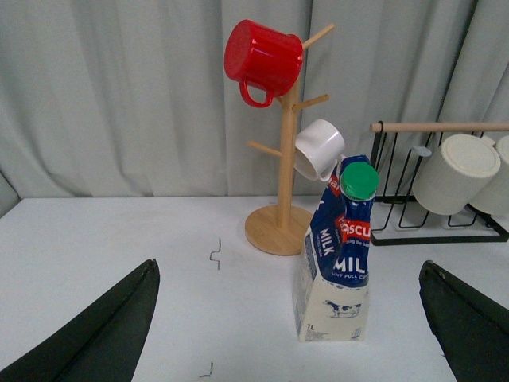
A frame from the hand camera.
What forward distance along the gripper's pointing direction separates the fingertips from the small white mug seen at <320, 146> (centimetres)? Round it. It's 34 centimetres.
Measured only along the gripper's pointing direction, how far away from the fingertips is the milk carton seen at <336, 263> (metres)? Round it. Approximately 0.13 metres.
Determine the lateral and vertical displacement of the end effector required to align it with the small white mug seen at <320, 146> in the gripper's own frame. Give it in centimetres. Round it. The sideways and vertical offset from the gripper's axis to the small white mug seen at <320, 146> is 8 centimetres to the right and 9 centimetres down.
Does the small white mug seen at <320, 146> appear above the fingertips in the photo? Yes.
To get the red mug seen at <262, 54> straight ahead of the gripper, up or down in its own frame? To aim directly at the red mug seen at <262, 54>, the end effector must shift, in its own frame, up.
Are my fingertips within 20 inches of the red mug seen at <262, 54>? yes
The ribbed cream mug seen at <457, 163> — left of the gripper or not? no
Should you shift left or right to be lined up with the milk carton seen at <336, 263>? Going by the photo, right.
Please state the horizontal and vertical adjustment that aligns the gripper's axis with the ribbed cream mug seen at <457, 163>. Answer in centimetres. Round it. Move 25 centimetres to the right and 10 centimetres down.
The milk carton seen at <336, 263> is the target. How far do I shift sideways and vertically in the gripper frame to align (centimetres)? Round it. The in-plane displacement from the gripper axis to the milk carton seen at <336, 263> amounts to 6 centimetres to the right and 12 centimetres down.
